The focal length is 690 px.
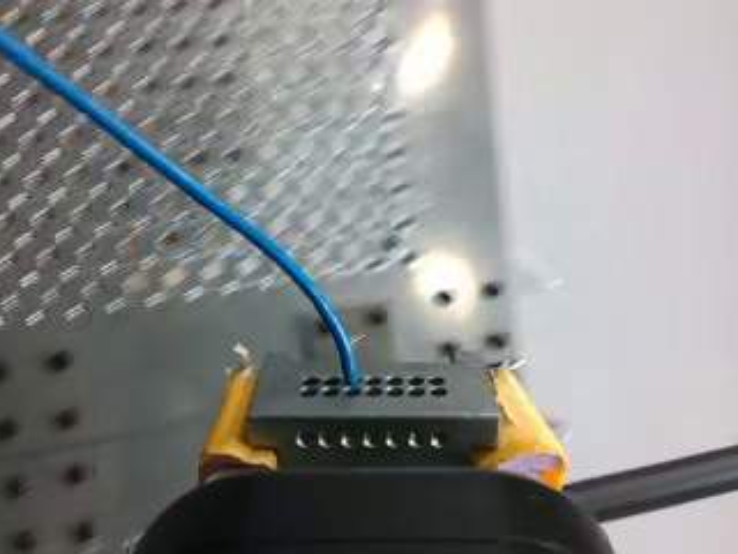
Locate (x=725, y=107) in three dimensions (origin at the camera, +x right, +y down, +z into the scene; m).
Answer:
(0.226, -0.107, 0.447)

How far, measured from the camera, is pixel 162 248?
37.5 centimetres

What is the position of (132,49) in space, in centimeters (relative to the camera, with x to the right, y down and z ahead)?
(-12.4, -11.9, 36.9)

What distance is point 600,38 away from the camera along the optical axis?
427 millimetres

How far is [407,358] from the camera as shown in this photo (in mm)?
400

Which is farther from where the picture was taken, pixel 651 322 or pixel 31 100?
pixel 651 322

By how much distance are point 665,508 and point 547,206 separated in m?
0.22

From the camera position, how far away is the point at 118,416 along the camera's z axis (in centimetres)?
37.1

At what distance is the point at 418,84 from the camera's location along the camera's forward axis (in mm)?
399

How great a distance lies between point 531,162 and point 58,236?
0.27m

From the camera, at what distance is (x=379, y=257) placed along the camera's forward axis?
15.62 inches

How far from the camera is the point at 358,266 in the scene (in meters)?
0.40

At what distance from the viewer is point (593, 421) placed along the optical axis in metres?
0.45

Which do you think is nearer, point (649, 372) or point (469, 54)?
point (469, 54)

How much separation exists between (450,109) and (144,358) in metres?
0.22

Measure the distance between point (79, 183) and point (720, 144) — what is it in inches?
15.19

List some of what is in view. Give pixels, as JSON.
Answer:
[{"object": "blue cable", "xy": [160, 158]}]

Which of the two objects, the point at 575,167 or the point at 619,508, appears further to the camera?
the point at 619,508
